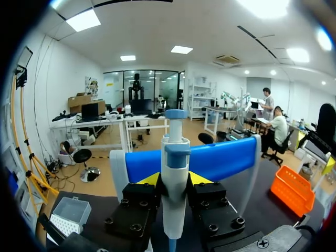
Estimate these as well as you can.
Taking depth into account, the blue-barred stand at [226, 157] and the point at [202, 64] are 5.2 m apart.
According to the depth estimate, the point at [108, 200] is 0.3 m from the camera.
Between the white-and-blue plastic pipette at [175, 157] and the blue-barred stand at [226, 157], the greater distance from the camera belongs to the blue-barred stand.
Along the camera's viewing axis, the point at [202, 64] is 4.2 m out.
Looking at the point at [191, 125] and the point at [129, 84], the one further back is the point at [129, 84].
